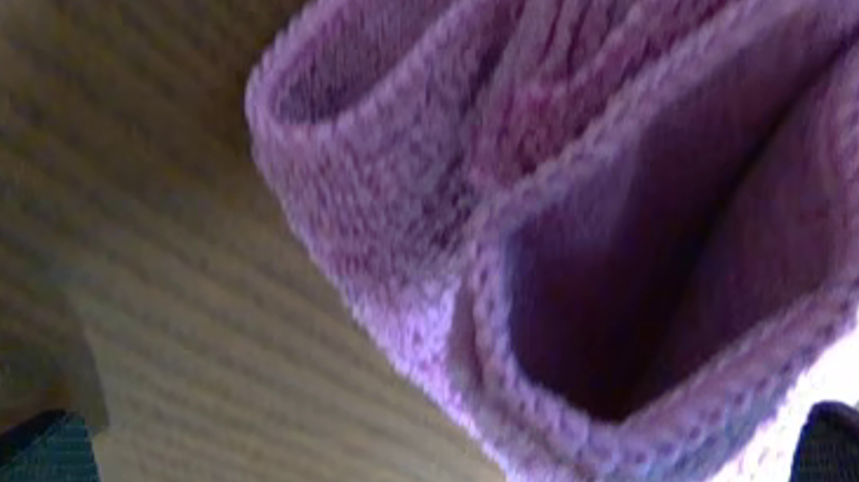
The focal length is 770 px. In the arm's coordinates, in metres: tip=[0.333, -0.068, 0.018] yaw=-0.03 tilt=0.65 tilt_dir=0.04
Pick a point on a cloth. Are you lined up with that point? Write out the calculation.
Cloth: pixel (629, 219)
Where the gripper would land if lowered straight down: (298, 321)
Offset right in the picture ≈ 0.017 m
Offset up in the picture ≈ 0.032 m
Picture right, in the arm's axes = (cos(yaw), sin(yaw)) = (cos(-0.03), sin(-0.03)) = (1.000, -0.030)
Picture up, in the arm's axes = (-sin(yaw), cos(yaw)) = (0.030, 1.000)
Move = offset right · picture right + offset up · picture up = 0.017 · (1.000, -0.030) + 0.032 · (0.030, 1.000) = (0.018, 0.031) m
Target = tip + move = (0.333, -0.068) + (0.018, 0.031) = (0.351, -0.037) m
Length of the move = √(0.018² + 0.031²) = 0.036 m
Lined up (within 0.02 m)? 0.036 ≥ 0.02, so no
